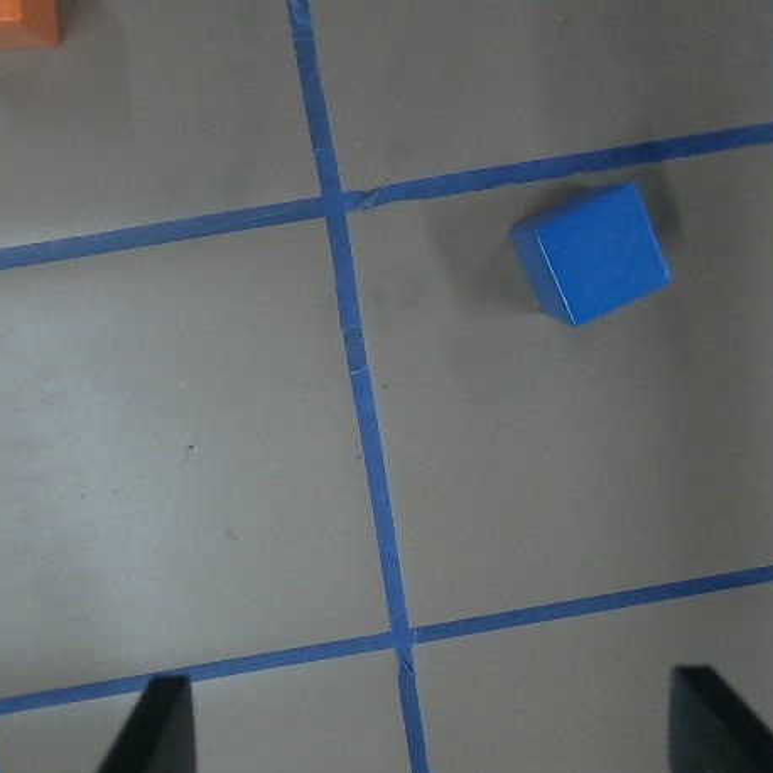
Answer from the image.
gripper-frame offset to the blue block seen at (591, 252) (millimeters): right: 86, up: 104 and forward: 200
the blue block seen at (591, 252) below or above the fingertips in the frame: above
